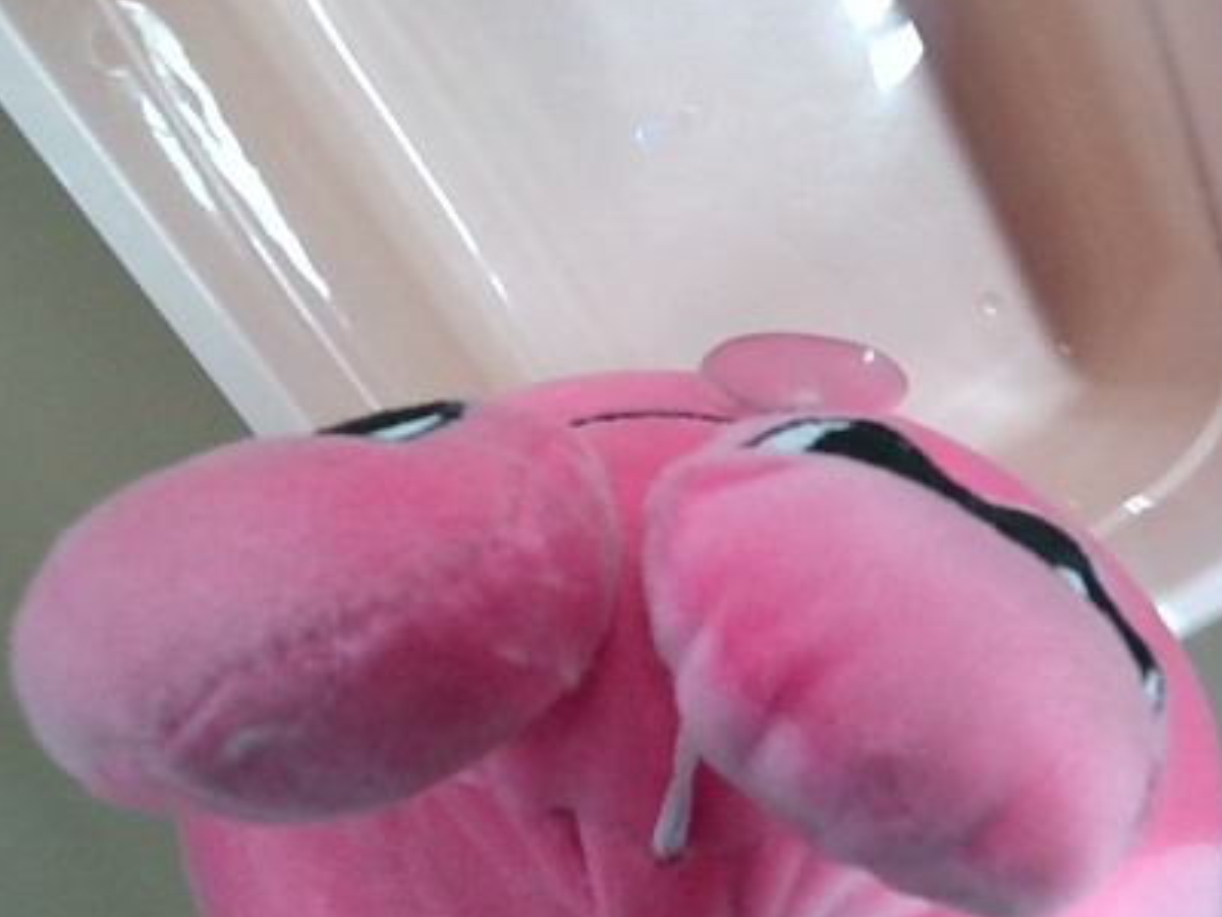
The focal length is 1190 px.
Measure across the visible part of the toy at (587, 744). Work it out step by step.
Actual size ≈ 15.9 cm
Edge pixels: (51, 751), (1215, 736)
Size in pixels = √((1215 − 51)² + (751 − 736)²) = 1164 px
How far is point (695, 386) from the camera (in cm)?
19.4
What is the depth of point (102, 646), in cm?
12.2
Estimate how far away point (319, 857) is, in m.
0.16
